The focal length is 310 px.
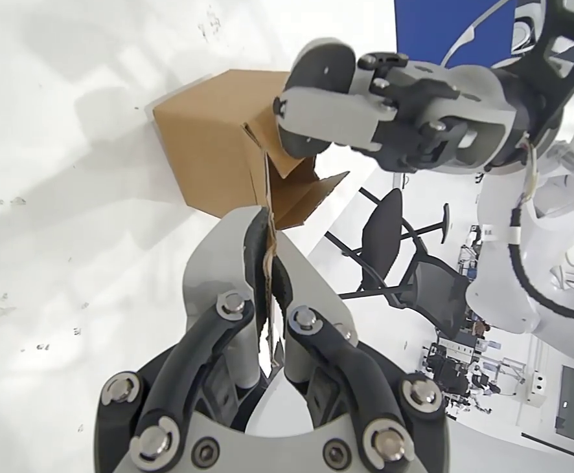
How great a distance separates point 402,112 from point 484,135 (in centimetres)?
5.1

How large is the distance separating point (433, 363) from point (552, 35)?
569.0 cm

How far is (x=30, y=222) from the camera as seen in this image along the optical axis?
0.536ft

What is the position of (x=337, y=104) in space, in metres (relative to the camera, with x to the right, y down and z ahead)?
(0.023, -0.061, 0.144)

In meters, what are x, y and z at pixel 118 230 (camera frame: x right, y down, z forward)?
(-0.117, -0.004, 0.208)

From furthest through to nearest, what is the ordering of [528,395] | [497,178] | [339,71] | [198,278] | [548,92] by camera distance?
1. [528,395]
2. [497,178]
3. [548,92]
4. [339,71]
5. [198,278]

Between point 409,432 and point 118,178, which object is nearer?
point 409,432

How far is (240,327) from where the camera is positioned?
83 mm

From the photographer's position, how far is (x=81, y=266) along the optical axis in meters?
0.192

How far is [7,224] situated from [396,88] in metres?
0.213

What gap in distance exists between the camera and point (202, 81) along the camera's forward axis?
0.232 metres

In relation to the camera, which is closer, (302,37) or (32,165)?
(32,165)

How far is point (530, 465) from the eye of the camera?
31.6cm

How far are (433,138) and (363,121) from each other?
0.105 feet

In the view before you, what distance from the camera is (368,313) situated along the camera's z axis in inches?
126.94

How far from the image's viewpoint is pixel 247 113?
6.56 inches

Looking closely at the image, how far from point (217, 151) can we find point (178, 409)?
0.488ft

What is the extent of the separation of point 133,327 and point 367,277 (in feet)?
4.591

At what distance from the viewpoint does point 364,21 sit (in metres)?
0.435

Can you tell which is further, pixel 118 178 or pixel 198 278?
pixel 118 178

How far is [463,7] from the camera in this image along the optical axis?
3.605 feet

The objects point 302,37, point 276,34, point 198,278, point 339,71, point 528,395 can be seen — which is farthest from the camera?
point 528,395

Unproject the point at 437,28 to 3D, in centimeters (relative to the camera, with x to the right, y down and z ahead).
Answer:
(57.7, -79.8, 117.8)
